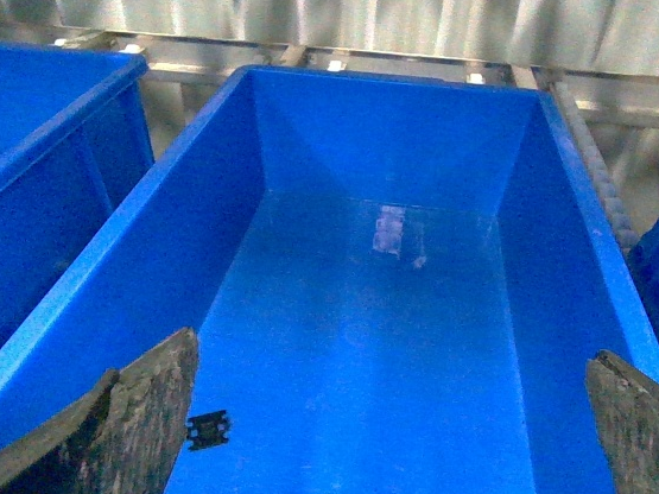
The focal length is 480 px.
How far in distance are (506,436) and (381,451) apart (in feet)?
0.353

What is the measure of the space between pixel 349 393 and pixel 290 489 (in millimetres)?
97

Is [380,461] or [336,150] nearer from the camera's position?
[380,461]

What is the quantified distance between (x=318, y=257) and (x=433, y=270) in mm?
138

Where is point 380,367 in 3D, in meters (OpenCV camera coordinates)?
(0.049, 0.114, 0.447)

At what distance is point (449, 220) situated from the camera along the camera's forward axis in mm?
628

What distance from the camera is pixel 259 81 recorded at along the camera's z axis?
1.940 feet

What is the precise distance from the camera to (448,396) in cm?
42.2

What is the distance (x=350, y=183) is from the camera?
0.651m

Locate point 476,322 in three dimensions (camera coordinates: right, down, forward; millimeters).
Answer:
(155, 79, 492)

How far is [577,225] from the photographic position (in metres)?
0.369

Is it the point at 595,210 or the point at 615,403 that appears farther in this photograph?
the point at 595,210

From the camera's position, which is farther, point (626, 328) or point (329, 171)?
point (329, 171)

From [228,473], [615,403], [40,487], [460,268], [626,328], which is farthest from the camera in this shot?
[460,268]

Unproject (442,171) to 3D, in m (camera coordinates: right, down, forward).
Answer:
(0.148, -0.099, 0.616)

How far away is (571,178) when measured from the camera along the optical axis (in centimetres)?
40.7

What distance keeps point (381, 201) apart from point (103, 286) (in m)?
0.417

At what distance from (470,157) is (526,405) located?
0.317 m

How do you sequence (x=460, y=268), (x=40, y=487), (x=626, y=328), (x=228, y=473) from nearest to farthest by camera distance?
(x=40, y=487) → (x=626, y=328) → (x=228, y=473) → (x=460, y=268)

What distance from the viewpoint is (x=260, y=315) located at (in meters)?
0.497

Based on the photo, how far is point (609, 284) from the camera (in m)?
0.298

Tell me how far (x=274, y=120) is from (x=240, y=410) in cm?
36.7

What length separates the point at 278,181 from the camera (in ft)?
2.176
